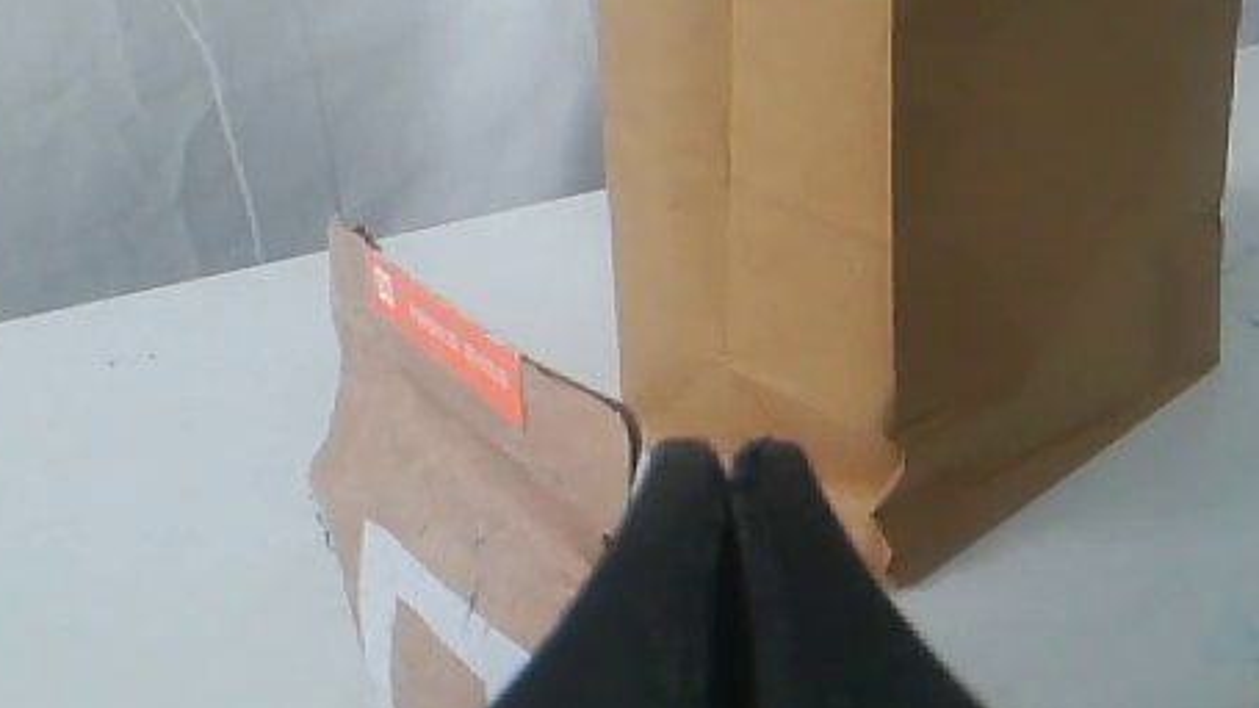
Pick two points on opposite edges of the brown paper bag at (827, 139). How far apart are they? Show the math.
Real size ≈ 22.6 cm
Endpoints: (606, 155), (1227, 112)
Size in the image = √((1227 − 606)² + (155 − 112)²) = 622 px
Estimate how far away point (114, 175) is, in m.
0.787
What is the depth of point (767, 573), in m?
0.091
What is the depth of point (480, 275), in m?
0.698
